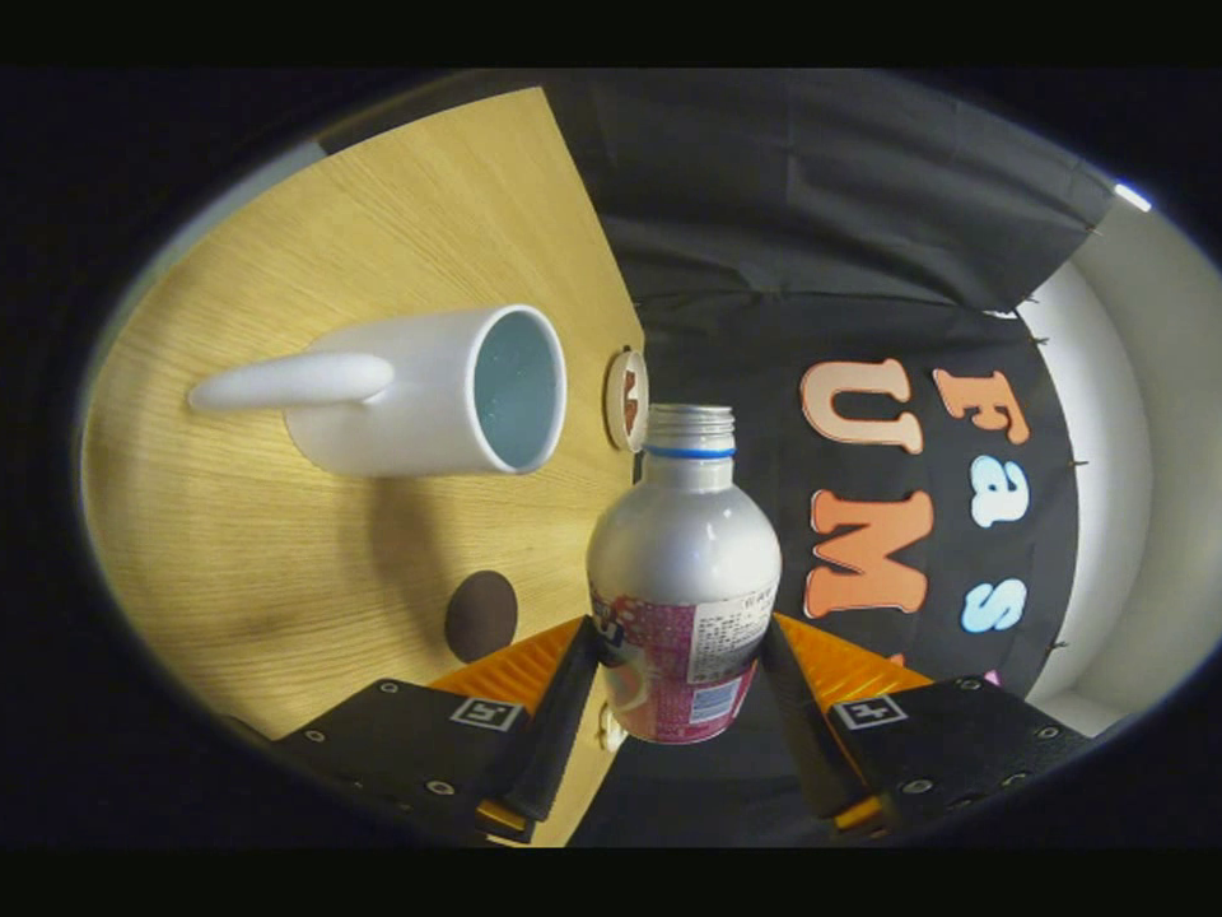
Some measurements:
**Question:** Would a block dropped immediately to the image-left of the bottle located at (x=684, y=561) crowd the space between the bottle located at (x=684, y=561) and the cup?
(1) yes (2) no
**Answer:** (1)

**Question:** If a sideways scanning beam hits the cup after the bottle located at (x=684, y=561), is it travelling toward the left or right?
(1) right (2) left
**Answer:** (2)

